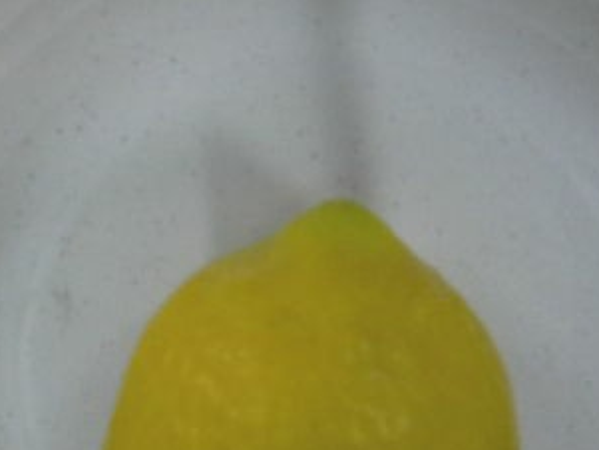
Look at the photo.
From where the camera stands, is the spot at pixel (454, 355) or the spot at pixel (92, 311) closer?
=> the spot at pixel (454, 355)
